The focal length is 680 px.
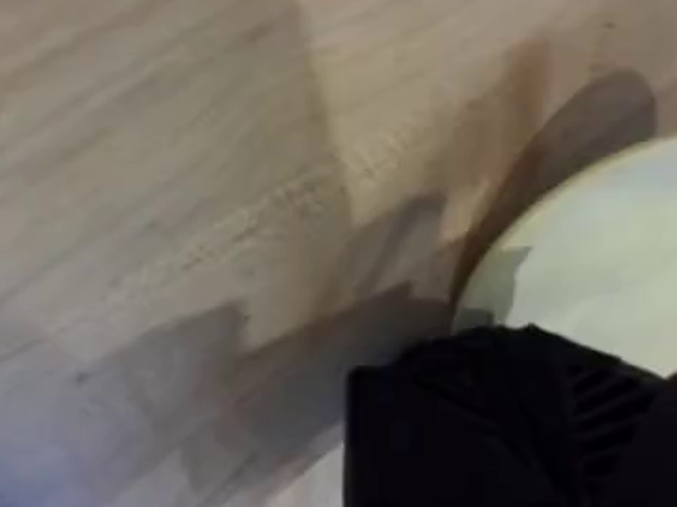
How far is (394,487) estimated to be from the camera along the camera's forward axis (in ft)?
0.436

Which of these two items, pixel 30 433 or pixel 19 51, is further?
pixel 30 433

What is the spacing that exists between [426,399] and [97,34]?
0.104 metres

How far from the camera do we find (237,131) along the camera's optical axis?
11.4cm

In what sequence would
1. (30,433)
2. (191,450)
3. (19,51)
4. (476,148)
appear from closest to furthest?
(19,51) → (30,433) → (191,450) → (476,148)

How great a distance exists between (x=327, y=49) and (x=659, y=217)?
116 millimetres

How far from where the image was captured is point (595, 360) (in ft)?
0.567

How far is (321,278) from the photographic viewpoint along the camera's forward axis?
0.485 ft

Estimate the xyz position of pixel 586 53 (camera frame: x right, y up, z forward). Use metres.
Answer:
(0.065, 0.052, 0.181)

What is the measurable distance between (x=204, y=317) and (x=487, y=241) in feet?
0.273

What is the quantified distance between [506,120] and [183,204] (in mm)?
91

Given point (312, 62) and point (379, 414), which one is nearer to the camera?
point (312, 62)

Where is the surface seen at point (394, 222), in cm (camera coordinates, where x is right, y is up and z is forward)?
(1.3, 0.7, 15.7)

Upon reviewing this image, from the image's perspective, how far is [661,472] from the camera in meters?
0.135

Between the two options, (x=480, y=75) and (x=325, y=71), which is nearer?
(x=325, y=71)

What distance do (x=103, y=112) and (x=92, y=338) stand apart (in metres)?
0.039

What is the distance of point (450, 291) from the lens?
0.584 feet

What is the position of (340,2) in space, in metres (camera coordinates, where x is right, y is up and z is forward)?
(0.000, 0.042, 0.117)

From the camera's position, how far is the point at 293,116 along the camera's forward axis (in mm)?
121

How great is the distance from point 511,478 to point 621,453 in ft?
0.082

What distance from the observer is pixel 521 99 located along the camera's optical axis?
0.557 ft

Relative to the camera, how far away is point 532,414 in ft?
0.514

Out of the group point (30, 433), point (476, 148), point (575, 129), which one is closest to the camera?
point (30, 433)
